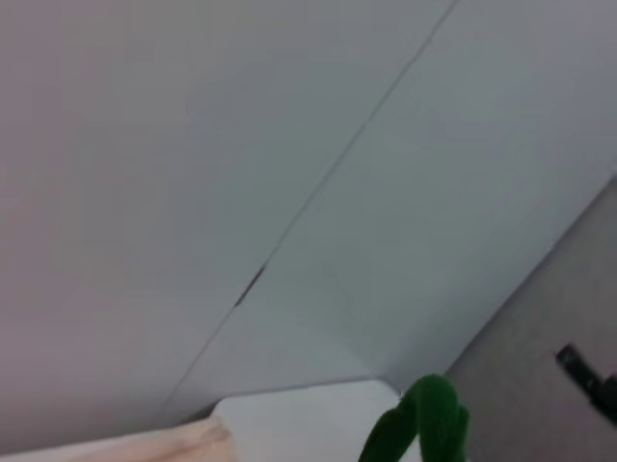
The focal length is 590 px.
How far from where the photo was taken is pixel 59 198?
1.137 ft

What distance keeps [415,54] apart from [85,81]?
0.848 feet

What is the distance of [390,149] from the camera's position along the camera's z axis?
51.6cm

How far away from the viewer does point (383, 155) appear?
0.514 metres

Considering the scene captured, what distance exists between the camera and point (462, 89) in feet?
1.733

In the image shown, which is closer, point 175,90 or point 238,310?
point 175,90

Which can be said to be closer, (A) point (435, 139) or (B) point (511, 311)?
(A) point (435, 139)

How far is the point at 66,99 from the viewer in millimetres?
314

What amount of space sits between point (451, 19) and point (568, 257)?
0.684 meters

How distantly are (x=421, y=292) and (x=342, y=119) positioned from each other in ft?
1.142

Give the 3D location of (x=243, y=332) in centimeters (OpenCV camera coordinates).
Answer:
(-5.4, 9.2, 54.4)

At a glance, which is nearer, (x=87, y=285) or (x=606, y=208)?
(x=87, y=285)

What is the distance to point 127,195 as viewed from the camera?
0.375 meters

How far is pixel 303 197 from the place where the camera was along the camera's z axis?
48.2 centimetres

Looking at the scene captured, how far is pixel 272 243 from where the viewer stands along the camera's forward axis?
1.621 feet

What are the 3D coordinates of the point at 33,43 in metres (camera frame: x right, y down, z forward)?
(-0.130, -0.092, 0.288)

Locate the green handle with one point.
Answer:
(419, 423)

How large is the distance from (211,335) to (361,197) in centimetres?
18.2
